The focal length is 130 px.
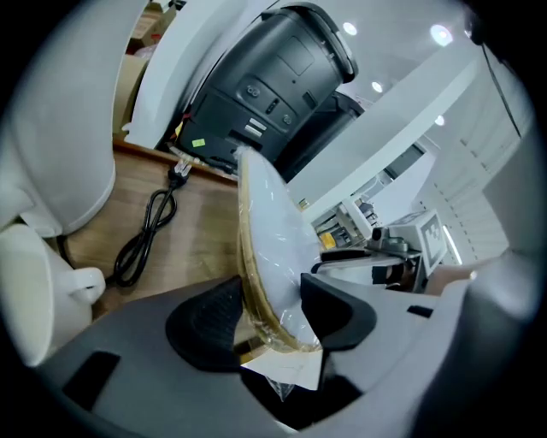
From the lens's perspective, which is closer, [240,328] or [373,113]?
[240,328]

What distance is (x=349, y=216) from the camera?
2.325 ft

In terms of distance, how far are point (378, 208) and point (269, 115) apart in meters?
4.967

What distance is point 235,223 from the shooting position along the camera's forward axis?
0.213 m

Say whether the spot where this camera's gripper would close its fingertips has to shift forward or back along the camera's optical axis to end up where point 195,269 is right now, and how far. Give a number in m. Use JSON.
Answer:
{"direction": "forward", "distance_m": 0.027}

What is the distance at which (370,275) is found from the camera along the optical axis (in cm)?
9.8

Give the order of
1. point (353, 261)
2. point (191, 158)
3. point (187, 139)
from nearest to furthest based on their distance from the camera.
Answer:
1. point (353, 261)
2. point (187, 139)
3. point (191, 158)

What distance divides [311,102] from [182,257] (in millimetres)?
810

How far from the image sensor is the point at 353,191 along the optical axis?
0.675 meters

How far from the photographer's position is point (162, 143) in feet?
1.648

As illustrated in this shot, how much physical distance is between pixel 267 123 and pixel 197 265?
668 mm

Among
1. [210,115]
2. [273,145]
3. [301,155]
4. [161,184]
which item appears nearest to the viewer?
[161,184]

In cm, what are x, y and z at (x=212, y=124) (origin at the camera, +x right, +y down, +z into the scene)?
(-26.9, -41.2, 47.8)

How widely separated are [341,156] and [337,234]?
65.35 inches

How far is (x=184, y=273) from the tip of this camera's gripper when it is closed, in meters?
0.112

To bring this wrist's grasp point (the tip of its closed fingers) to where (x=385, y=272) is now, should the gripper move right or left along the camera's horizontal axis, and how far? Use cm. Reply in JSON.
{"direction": "right", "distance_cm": 10.0}

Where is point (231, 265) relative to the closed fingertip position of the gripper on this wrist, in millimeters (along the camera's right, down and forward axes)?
(-66, 17, 60)

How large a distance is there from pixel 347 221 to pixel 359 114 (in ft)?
2.546

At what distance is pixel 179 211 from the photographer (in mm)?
158

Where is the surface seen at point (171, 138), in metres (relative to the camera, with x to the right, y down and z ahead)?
(-0.510, -0.394, 0.493)

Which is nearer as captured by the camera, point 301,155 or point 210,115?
point 210,115

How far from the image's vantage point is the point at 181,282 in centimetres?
11.8

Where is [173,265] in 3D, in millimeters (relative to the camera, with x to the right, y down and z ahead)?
(-114, 57, 121)

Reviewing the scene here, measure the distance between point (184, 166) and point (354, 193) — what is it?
1.279 metres

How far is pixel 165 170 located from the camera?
0.165 meters

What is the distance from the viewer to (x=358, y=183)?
62.0 centimetres
